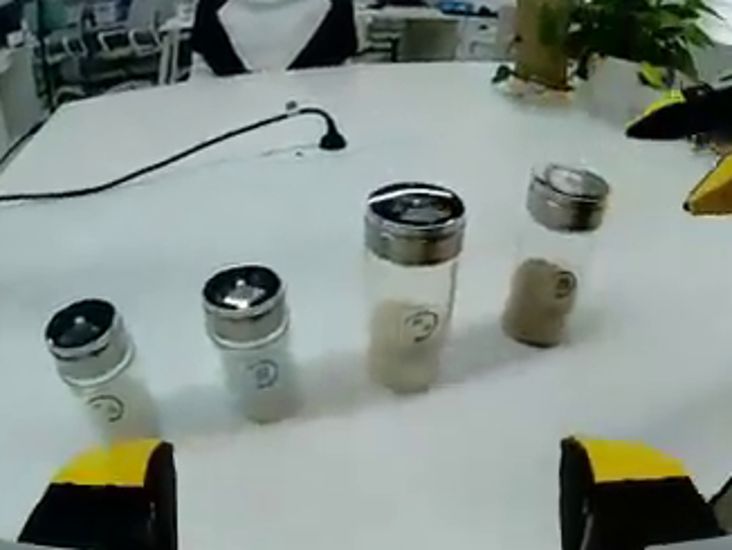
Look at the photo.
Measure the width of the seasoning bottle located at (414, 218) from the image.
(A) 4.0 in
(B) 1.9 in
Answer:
B
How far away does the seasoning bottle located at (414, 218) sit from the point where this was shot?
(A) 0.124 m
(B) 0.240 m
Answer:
B
